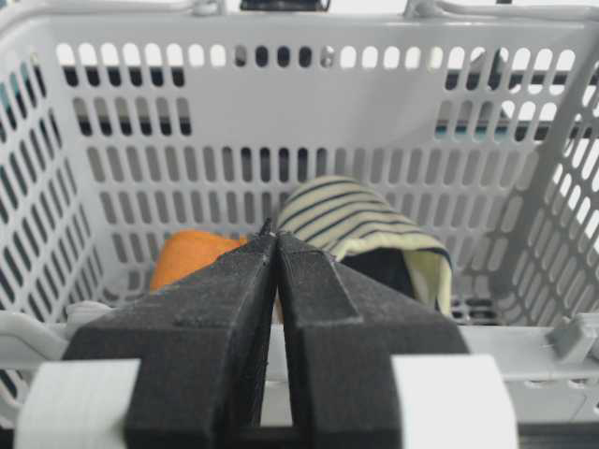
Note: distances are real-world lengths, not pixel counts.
(1) How much is the distance from the spot at 592,116 to the spot at 328,164? Tell me briefly.
Solution: About 0.210 meters.
(2) Based on this photo, what's the distance between the spot at 159,279 and the spot at 557,52? Tell me briefly.
Solution: Looks like 0.343 meters.
(3) Which object, the spot at 415,198 or the spot at 159,279, has more distance to the camera? Tell me briefly.
Solution: The spot at 415,198 is the more distant one.
(4) Please report the distance between the lens and the spot at 592,116. Tell me briefly.
Solution: Depth: 0.451 meters.
(5) How far into the scene is the spot at 328,164, counting from the camera? Tell me briefly.
Solution: It's about 0.518 meters away.
(6) If I'm looking through this camera, how far away is the spot at 557,52? Tell me briefly.
Solution: I'd say 0.452 meters.
(7) camera to the spot at 147,15 distance pls
Tell me briefly.
Solution: The depth is 0.433 meters.
(8) What's the distance to the spot at 430,211 from the camera position? Tell me briefly.
Solution: Looks like 0.543 meters.
